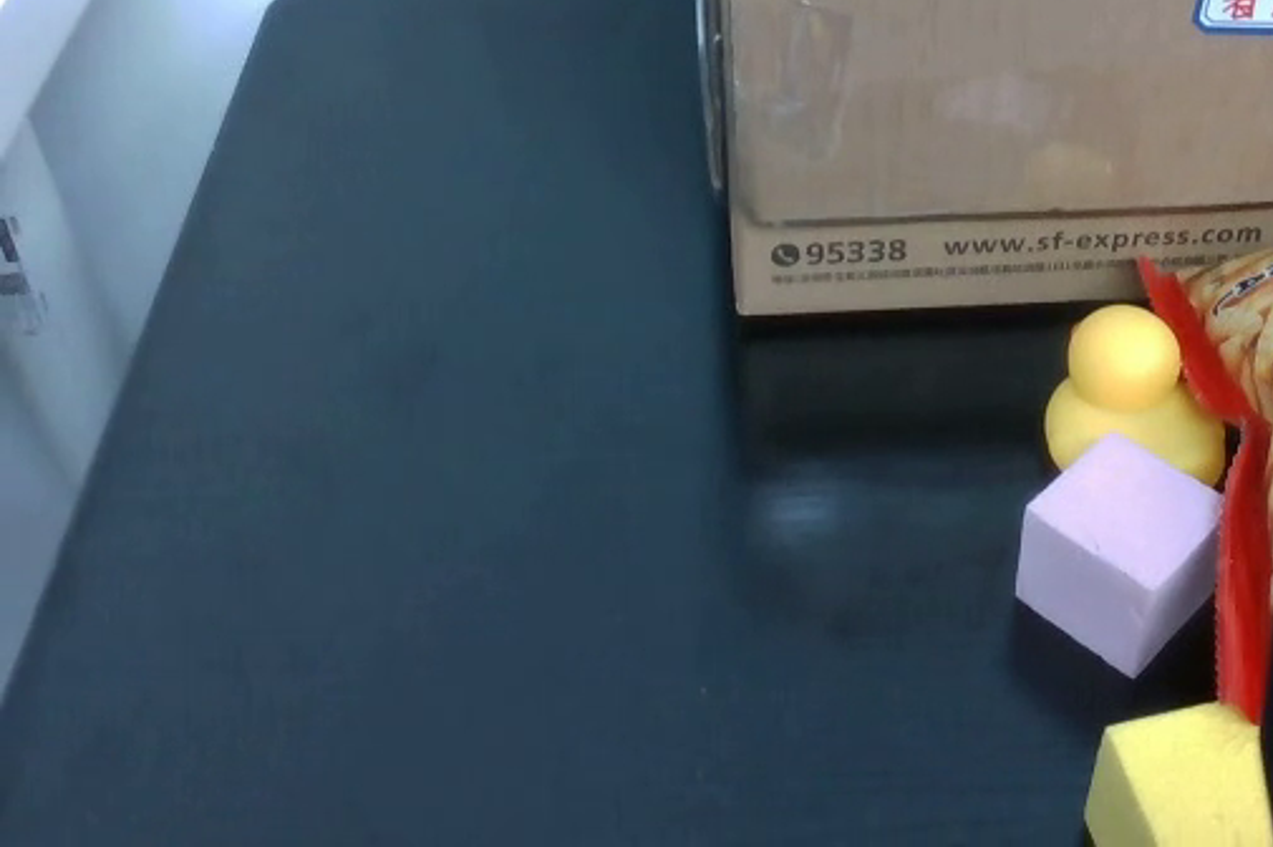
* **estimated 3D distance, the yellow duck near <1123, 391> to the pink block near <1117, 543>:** 5.6cm.
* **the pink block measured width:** 4.8cm.
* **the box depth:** 41.1cm.
